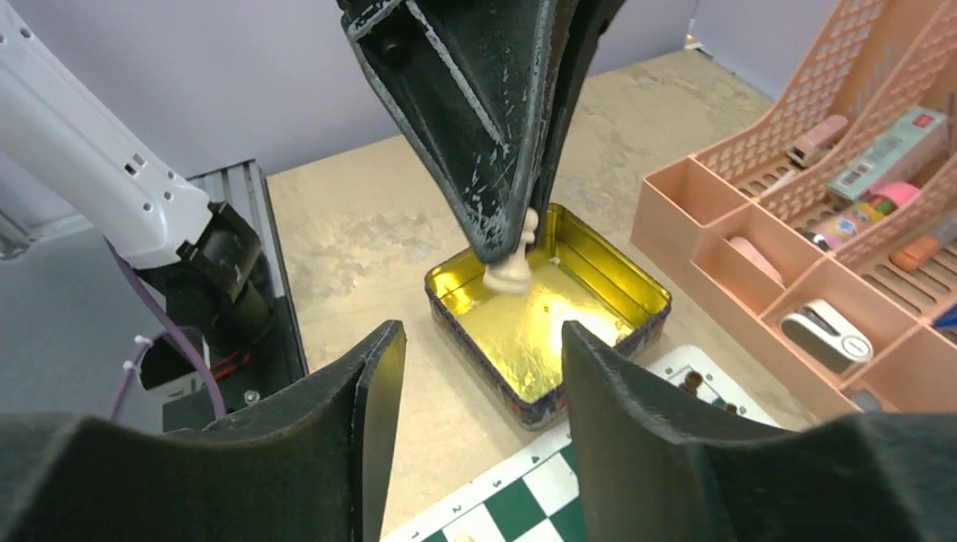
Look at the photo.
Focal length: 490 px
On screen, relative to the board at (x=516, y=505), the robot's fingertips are higher.
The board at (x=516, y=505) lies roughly 0.286 metres from the fingertips.
